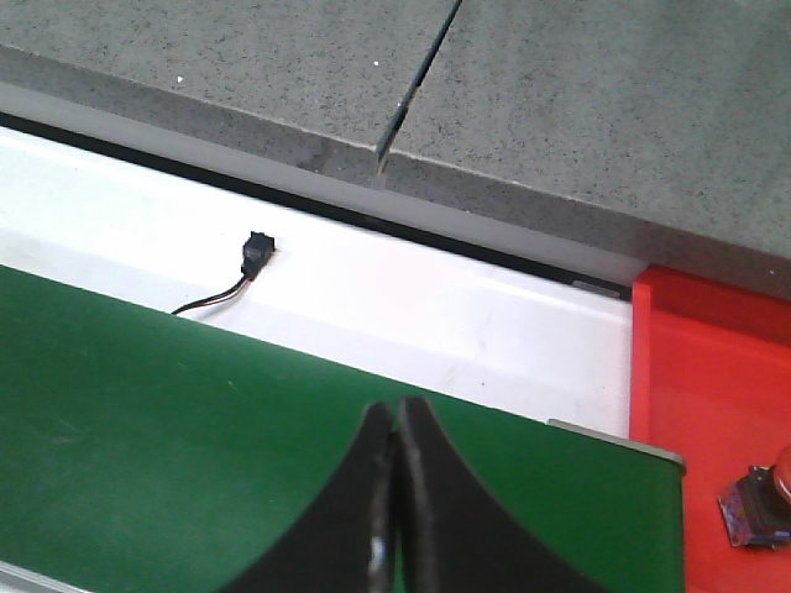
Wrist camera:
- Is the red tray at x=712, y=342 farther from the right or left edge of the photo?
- left
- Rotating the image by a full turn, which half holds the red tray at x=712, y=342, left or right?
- right
